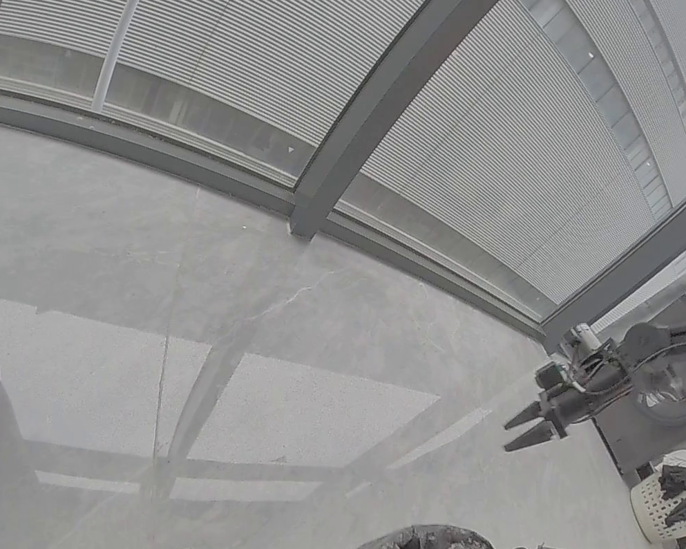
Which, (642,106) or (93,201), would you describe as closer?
(93,201)

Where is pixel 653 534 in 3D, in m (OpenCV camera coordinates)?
(1.349, 1.001, 0.921)

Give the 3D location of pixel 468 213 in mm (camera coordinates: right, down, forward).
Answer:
(439, -227, 1259)

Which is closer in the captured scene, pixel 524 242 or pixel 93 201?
pixel 93 201

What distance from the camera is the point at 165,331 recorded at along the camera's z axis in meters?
0.545

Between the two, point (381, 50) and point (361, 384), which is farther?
point (381, 50)

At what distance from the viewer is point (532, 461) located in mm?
876

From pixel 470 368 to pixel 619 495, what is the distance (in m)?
1.016

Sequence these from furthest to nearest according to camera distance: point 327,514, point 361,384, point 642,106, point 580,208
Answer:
point 580,208 → point 642,106 → point 361,384 → point 327,514

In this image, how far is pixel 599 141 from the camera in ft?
3.566

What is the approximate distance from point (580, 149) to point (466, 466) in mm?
1112

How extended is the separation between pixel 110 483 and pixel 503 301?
5.390 ft

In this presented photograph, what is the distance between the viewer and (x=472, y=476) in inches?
26.92

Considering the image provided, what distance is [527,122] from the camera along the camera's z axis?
1.033 metres

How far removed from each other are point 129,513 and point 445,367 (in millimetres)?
850

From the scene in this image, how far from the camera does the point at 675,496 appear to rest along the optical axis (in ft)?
2.968

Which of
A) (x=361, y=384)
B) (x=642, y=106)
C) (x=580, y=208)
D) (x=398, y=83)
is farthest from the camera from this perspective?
(x=580, y=208)

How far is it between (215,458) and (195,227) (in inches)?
20.79

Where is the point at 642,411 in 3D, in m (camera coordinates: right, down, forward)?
(1.379, 0.537, 1.235)

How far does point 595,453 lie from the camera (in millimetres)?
1206

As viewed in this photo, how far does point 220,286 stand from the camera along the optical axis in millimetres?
698

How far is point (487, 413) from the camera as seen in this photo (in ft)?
3.008

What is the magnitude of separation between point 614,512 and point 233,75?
6.301 ft
